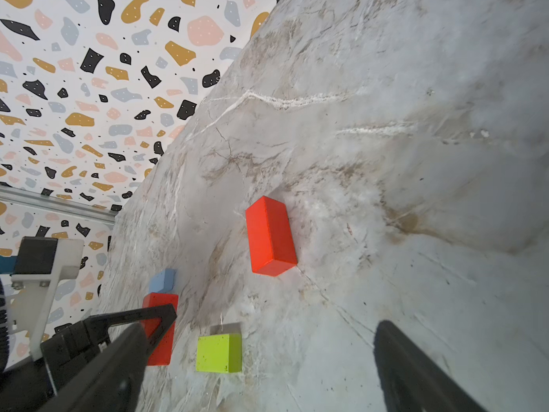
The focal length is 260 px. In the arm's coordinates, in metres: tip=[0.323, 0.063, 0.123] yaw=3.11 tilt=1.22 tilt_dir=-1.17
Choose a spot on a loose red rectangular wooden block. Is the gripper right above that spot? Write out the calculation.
Loose red rectangular wooden block: at (271, 237)
Going straight down, the gripper lands at: (400, 343)
Gap right in the picture ≈ -0.074 m
Gap up in the picture ≈ 0.077 m
Picture right, in the arm's axes = (cos(yaw), sin(yaw)) = (cos(3.11), sin(3.11)) = (-1.000, 0.032)
Picture up, in the arm's axes = (-sin(yaw), cos(yaw)) = (-0.032, -1.000)
Move = gap right × picture right + gap up × picture up = -0.074 × (-1.000, 0.032) + 0.077 × (-0.032, -1.000) = (0.072, -0.079) m
Goal = tip + move = (0.323, 0.063) + (0.072, -0.079) = (0.395, -0.016) m
Distance to move = √(0.072² + (-0.079)²) = 0.107 m
Lined up (within 0.02 m)? 0.107 ≥ 0.02, so no
